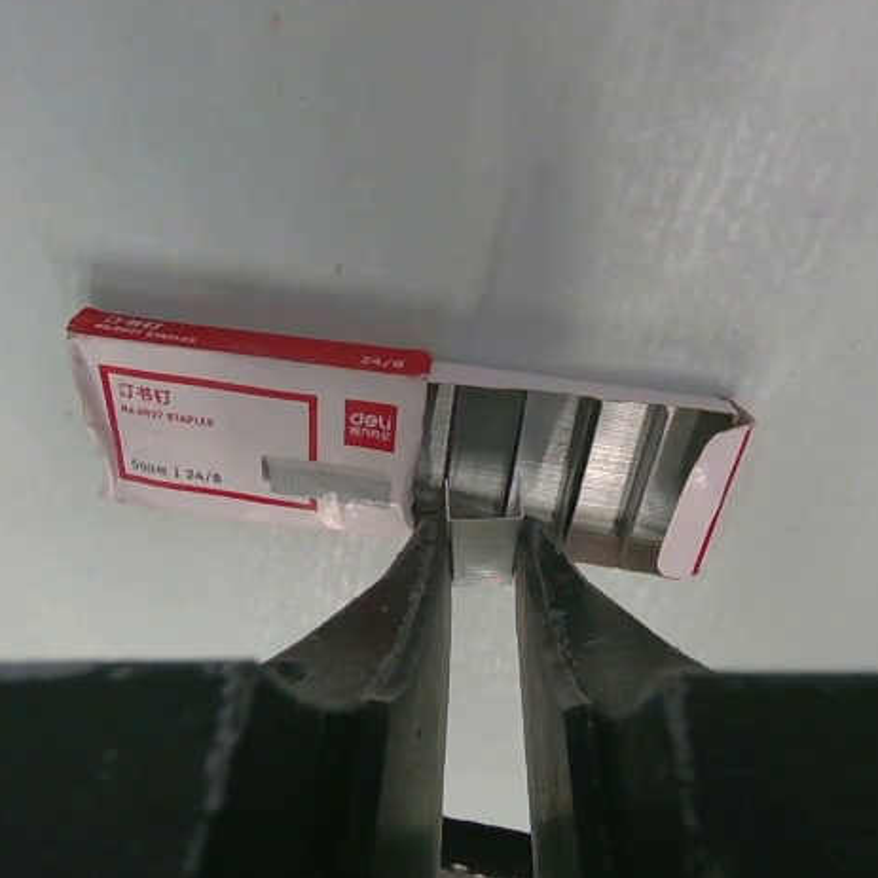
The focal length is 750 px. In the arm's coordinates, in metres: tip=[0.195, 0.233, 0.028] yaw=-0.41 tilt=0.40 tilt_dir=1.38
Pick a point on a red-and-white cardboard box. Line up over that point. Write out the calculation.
Red-and-white cardboard box: pixel (226, 421)
Spot straight below the gripper: (484, 535)
Gap right in the picture ≈ -0.049 m
Gap up in the picture ≈ 0.023 m
Picture right, in the arm's axes = (cos(yaw), sin(yaw)) = (cos(-0.41), sin(-0.41)) = (0.917, -0.399)
Picture up, in the arm's axes = (-sin(yaw), cos(yaw)) = (0.399, 0.917)
Move = gap right · picture right + gap up · picture up = -0.049 · (0.917, -0.399) + 0.023 · (0.399, 0.917) = (-0.036, 0.041) m
Goal = tip + move = (0.195, 0.233) + (-0.036, 0.041) = (0.159, 0.274) m
Distance to move = √((-0.036)² + 0.041²) = 0.055 m
Lined up to begin with (within 0.02 m)? 0.055 ≥ 0.02, so no
